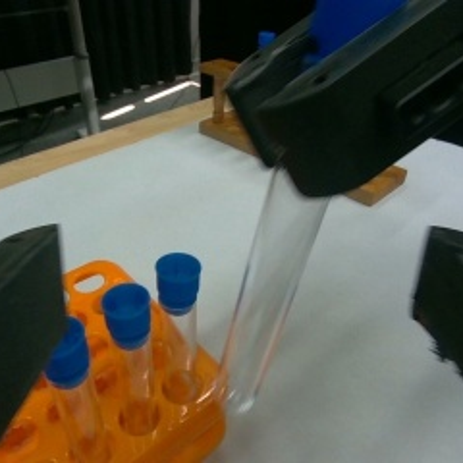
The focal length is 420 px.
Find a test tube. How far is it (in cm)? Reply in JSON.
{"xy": [68, 365], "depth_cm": 12.0}
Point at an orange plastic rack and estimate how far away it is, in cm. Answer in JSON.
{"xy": [184, 438], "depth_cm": 17.9}
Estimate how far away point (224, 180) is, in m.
0.438
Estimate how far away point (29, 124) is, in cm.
213.0
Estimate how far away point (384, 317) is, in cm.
28.6
